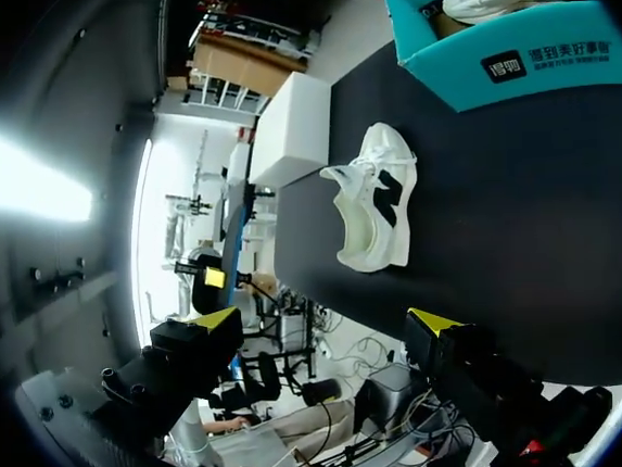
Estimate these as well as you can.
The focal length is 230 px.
What is the Euclidean distance between the point at (499, 240) and the point at (261, 352)?
[a] 129 centimetres
[b] 187 centimetres
[c] 271 centimetres
=> c
What is the Euclidean distance between the point at (166, 199) and the point at (388, 238)?
[a] 176 centimetres
[b] 39 centimetres
[c] 83 centimetres
[d] 19 centimetres
=> a
What is the Euclidean distance between the point at (401, 379) and the point at (330, 204)?
[a] 272 centimetres
[b] 56 centimetres
[c] 95 centimetres
[d] 161 centimetres
=> c
The point at (388, 238) is how far from the camera?
[a] 7 centimetres
[b] 37 centimetres
[c] 13 centimetres
[d] 22 centimetres
=> b
How much deeper does the point at (261, 352) sit in the image than the point at (330, 204)?
[a] 355 centimetres
[b] 178 centimetres
[c] 89 centimetres
=> b
What's the z-distance of the point at (401, 379) from the camera?
[a] 92 centimetres
[b] 49 centimetres
=> a
Identify whichever of the point at (499, 240) and the point at (324, 357) lies farther from the camera.
[a] the point at (499, 240)
[b] the point at (324, 357)
=> b
At what distance from the camera does the point at (166, 199) appear?
[a] 155 centimetres
[b] 83 centimetres
=> a
